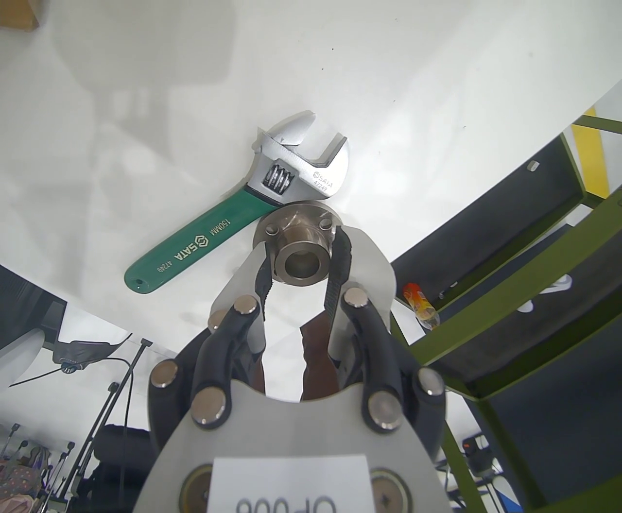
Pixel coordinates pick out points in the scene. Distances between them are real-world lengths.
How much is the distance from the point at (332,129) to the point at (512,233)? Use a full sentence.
Measured point to point, the point at (332,129) and the point at (512,233) are 92.8 cm apart.
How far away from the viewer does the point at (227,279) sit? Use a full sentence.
The camera is separated from the point at (227,279) by 15.5 cm.
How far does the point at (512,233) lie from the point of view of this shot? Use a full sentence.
Relative to the camera, the point at (512,233) sits at a depth of 73.6 cm.
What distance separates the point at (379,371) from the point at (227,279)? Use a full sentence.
The point at (227,279) lies at a distance from the point at (379,371) of about 11.6 cm.
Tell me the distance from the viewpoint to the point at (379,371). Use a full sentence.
Along the camera's viewing axis, the point at (379,371) is 6.5 cm out.
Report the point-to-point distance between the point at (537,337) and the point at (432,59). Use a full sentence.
Between the point at (537,337) and the point at (432,59), the distance is 79.0 cm.
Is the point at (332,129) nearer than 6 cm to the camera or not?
No.
